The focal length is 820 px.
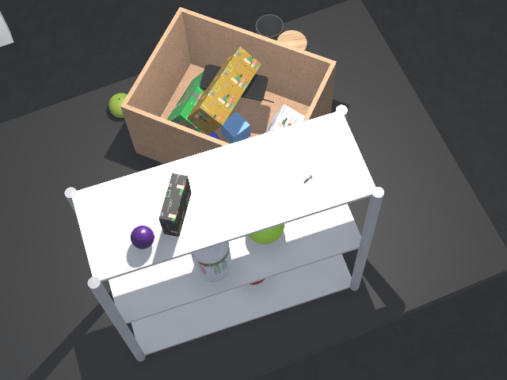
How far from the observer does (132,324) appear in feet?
6.024

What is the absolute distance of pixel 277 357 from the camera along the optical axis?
180.3 centimetres

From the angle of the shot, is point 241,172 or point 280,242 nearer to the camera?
point 241,172

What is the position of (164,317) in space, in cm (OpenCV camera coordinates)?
(-20.0, 28.7, 184.1)

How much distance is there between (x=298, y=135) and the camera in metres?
1.466

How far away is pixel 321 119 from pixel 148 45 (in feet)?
5.527

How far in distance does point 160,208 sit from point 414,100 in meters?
0.909

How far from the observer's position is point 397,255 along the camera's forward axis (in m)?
1.897

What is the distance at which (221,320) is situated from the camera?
1.835 m

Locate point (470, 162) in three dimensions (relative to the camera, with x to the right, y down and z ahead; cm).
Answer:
(73.9, -9.3, 278.5)

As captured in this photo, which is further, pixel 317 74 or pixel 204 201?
pixel 317 74

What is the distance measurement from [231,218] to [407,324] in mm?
1313

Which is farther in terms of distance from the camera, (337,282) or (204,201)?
(337,282)

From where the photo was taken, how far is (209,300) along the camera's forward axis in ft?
6.088

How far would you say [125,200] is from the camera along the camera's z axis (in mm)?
1421

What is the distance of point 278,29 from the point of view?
210.1 centimetres

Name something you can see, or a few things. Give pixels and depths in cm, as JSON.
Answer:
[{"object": "ball", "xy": [142, 237], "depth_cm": 134.9}, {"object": "cube", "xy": [235, 128], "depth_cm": 199.2}]

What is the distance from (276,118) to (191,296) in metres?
0.550
